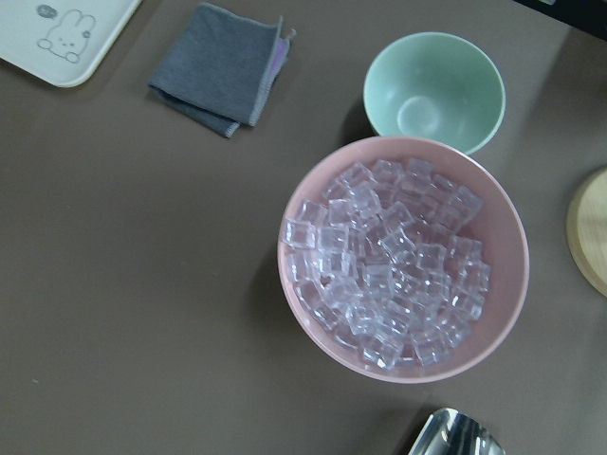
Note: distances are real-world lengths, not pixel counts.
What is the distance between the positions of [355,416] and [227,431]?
4.80 inches

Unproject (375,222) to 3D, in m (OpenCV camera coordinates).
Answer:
(0.064, -0.003, 0.400)

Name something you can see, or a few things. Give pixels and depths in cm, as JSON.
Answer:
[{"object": "pink ice bowl", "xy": [402, 257], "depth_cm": 39.5}]

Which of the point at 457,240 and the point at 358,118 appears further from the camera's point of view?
the point at 358,118

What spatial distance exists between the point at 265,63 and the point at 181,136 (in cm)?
12.2

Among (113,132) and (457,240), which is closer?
(457,240)

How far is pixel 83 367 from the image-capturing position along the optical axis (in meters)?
0.436

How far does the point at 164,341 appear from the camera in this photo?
0.437 m

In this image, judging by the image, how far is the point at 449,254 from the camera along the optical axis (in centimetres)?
39.7

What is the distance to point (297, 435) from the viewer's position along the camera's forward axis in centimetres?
41.1

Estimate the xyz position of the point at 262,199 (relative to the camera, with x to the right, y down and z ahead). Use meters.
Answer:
(-0.045, -0.028, 0.465)

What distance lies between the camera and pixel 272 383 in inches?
16.66

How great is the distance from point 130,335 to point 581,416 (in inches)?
17.26

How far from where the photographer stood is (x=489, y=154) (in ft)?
1.527

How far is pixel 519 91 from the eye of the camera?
0.479 metres

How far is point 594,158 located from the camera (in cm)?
45.9

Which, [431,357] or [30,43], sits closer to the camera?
[431,357]

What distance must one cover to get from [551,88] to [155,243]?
45.9 cm
